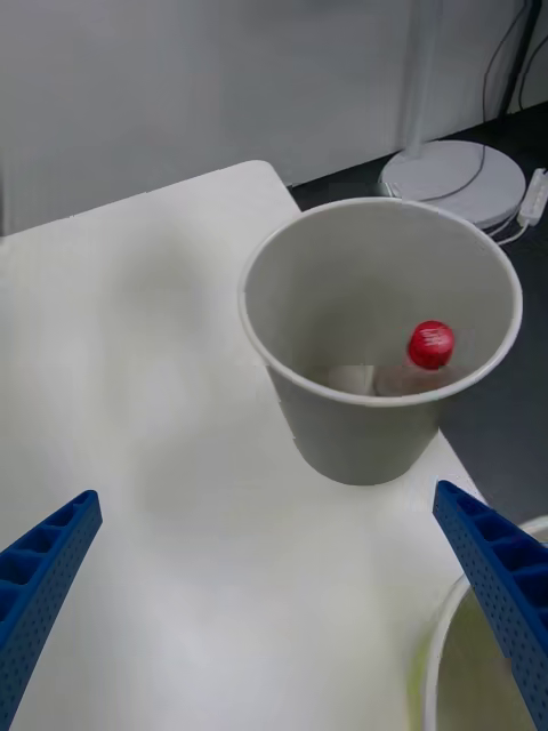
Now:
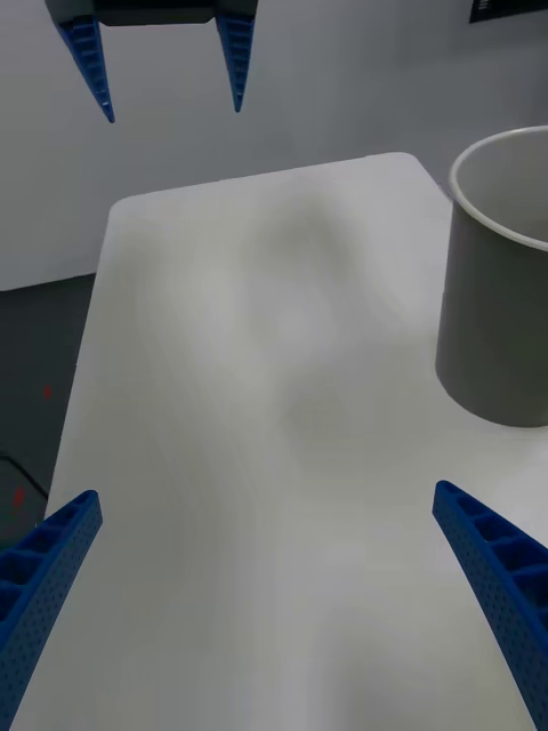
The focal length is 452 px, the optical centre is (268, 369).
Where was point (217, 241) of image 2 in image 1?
[68, 300]
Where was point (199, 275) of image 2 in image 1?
[50, 348]
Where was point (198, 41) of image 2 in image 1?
[28, 29]
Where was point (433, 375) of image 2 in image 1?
[288, 437]
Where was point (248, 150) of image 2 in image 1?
[117, 143]
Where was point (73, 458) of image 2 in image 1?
out of view
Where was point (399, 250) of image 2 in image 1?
hidden
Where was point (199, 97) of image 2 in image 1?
[47, 93]
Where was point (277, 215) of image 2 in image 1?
[131, 257]
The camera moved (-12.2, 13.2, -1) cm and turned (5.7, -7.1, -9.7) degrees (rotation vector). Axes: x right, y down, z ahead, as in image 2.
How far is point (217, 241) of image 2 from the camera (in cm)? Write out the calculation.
In image 1: (68, 300)
Lens distortion: small
With the camera's turn undone = (68, 300) rotated by (-5.7, 7.1, 9.7) degrees = (143, 321)
Parallax in y = 321 - 241 = 80 px
Pixels from centre = 321 - 369 = -48 px
Depth = (focal length * move down - pixels from centre * move ahead) / parallax = (452 * 13.2 - (-48) * (-1)) / 80 = (5966.4 - 48) / 80 = 5918.4 / 80 = 74.0 cm
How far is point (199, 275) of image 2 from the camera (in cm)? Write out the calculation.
In image 1: (50, 348)
Lens distortion: small
With the camera's turn undone = (50, 348) rotated by (-5.7, 7.1, 9.7) degrees = (118, 363)
Parallax in y = 363 - 275 = 88 px
Pixels from centre = 363 - 369 = -6 px
Depth = (focal length * move down - pixels from centre * move ahead) / parallax = (452 * 13.2 - (-6) * (-1)) / 88 = (5966.4 - 6) / 88 = 5960.4 / 88 = 67.7 cm
